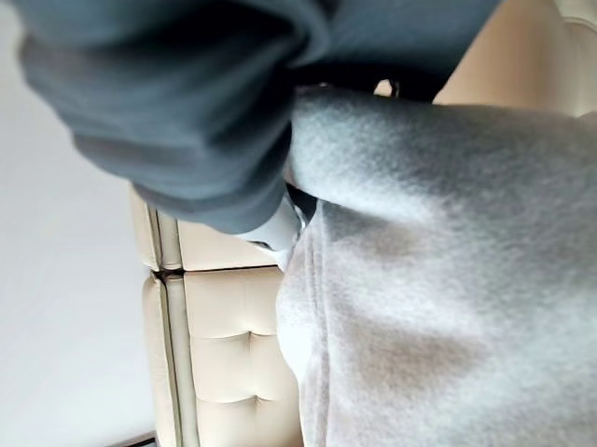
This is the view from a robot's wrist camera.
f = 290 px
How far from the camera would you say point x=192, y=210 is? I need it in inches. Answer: 2.9 in
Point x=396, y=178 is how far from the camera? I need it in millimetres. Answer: 75 mm
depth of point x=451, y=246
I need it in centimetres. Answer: 7.7 cm
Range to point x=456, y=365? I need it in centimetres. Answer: 8.0 cm
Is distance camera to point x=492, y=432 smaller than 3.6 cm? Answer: no
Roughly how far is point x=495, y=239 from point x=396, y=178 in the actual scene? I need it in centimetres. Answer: 3.0 cm
